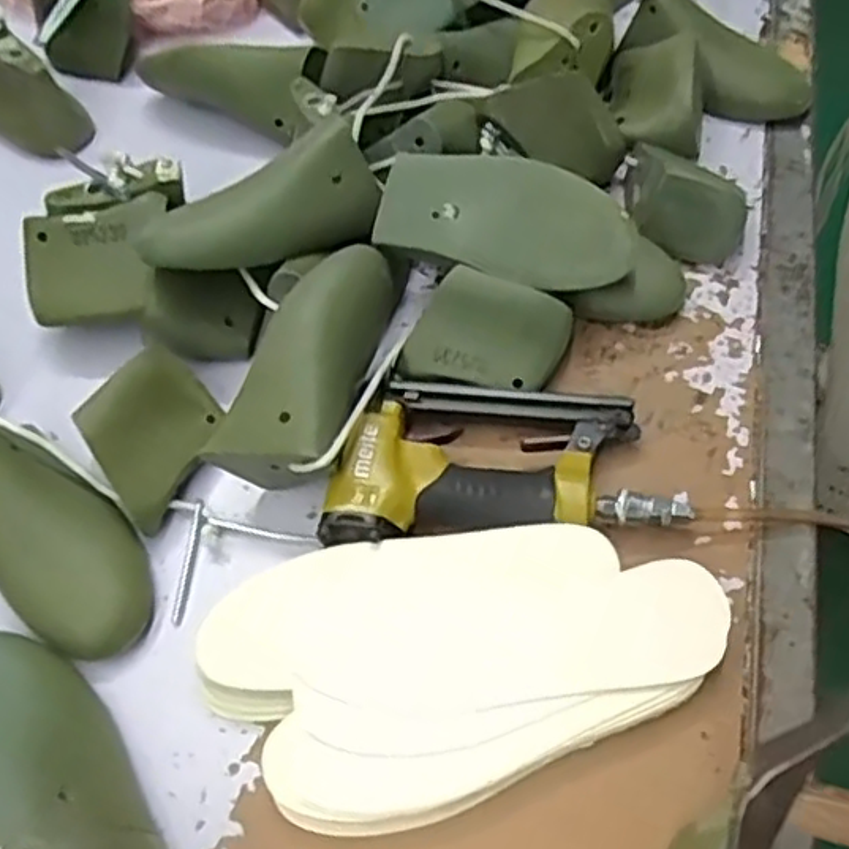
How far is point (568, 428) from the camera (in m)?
0.574
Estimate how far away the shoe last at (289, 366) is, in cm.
58.4
